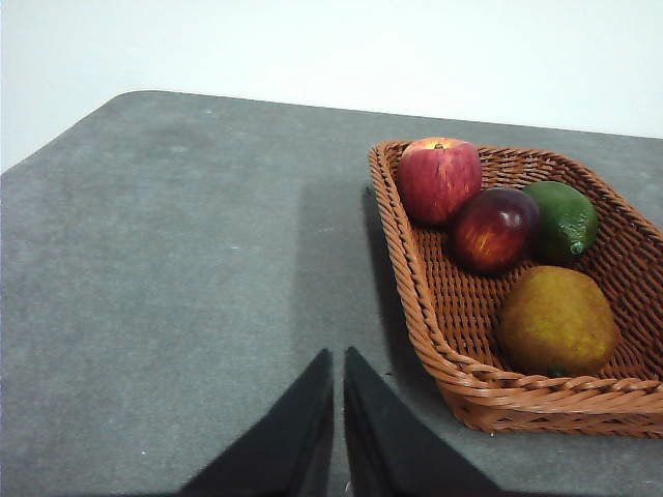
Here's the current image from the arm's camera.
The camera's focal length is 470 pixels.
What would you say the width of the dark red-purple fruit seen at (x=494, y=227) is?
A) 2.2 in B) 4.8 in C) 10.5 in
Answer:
A
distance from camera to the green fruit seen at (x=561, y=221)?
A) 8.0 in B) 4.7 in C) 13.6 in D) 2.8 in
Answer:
C
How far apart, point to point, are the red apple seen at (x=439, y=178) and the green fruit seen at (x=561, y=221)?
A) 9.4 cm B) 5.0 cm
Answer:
A
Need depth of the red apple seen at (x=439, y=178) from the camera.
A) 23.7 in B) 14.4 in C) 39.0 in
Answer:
B
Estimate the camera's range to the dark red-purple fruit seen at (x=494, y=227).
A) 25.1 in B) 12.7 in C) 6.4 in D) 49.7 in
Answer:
B
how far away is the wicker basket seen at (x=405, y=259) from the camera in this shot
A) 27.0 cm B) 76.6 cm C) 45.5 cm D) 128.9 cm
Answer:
A
